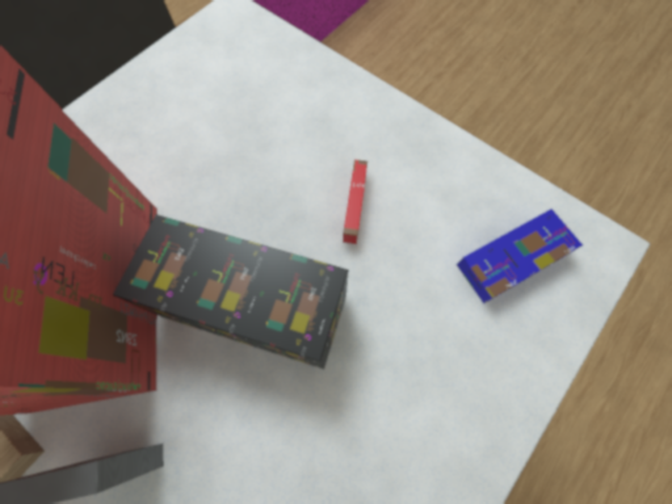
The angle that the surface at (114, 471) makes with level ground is 90°.
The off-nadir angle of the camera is 21°.
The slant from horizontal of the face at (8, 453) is 1°.
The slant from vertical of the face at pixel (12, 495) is 90°.
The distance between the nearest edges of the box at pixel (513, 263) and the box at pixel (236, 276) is 117 millimeters.
